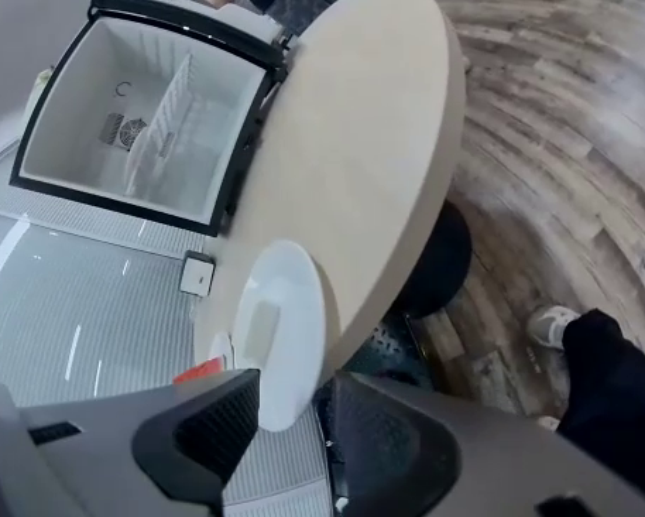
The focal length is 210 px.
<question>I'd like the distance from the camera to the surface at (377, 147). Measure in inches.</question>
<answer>5.4</answer>
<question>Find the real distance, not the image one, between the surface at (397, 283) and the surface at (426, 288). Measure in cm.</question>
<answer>70.9</answer>
